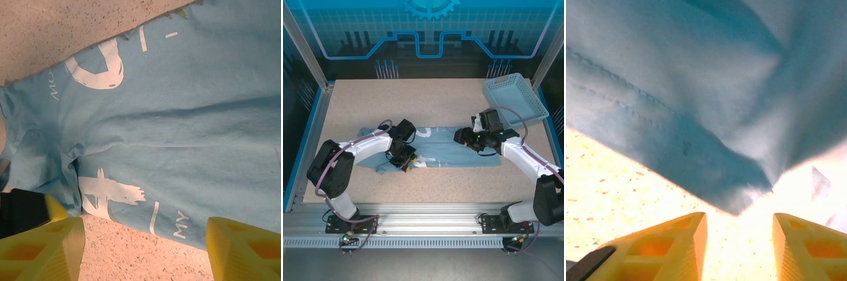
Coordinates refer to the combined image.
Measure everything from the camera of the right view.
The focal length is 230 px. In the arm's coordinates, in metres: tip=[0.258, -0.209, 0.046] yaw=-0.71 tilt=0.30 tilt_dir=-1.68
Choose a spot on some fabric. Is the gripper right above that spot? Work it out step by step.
Fabric: pixel (724, 88)
Where the gripper would land: (728, 164)
Error right in the image ≈ 0.000 m
Error up in the image ≈ 0.043 m
Image right, in the arm's axes = (cos(yaw), sin(yaw)) = (cos(-0.71), sin(-0.71)) = (0.758, -0.652)
Image up, in the arm's axes = (-sin(yaw), cos(yaw)) = (0.652, 0.758)
Move = error right × image right + error up × image up = 0.000 × (0.758, -0.652) + 0.043 × (0.652, 0.758) = (0.028, 0.033) m
Target = tip + move = (0.258, -0.209) + (0.028, 0.033) = (0.286, -0.176) m
Length of the move = √(0.028² + 0.033²) = 0.043 m
Lined up (within 0.02 m)? 0.043 ≥ 0.02, so no
